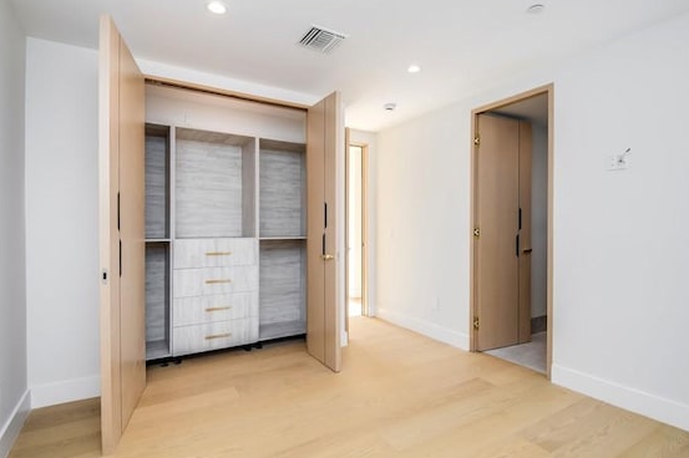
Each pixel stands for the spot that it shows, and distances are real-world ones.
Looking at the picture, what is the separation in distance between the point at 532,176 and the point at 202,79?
353 cm

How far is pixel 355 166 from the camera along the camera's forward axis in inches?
257

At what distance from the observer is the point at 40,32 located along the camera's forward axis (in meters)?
2.45

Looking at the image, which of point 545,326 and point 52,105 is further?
point 545,326

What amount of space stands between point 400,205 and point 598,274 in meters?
2.28

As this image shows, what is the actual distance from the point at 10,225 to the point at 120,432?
1.32 m

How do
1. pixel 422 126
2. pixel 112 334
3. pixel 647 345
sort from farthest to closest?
pixel 422 126
pixel 647 345
pixel 112 334

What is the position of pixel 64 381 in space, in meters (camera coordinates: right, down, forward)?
(-1.90, 1.04, 2.53)

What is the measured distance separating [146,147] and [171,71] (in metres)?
0.73

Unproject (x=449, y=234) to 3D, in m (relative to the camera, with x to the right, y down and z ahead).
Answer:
(1.09, 0.06, 3.78)

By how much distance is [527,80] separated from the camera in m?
3.03

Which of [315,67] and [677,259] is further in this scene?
[315,67]

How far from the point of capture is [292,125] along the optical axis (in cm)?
388

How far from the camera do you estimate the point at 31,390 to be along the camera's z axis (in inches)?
95.9

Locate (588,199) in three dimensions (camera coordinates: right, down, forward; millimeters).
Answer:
(1749, -209, 2590)

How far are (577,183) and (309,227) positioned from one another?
2193mm

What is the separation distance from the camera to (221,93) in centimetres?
309

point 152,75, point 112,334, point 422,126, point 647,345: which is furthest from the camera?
point 422,126

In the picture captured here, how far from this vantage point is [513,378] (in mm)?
2850

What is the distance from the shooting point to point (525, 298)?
3809 millimetres

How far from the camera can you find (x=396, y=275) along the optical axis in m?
4.52

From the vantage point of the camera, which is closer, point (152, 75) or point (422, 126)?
point (152, 75)

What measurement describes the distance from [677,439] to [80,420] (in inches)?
137
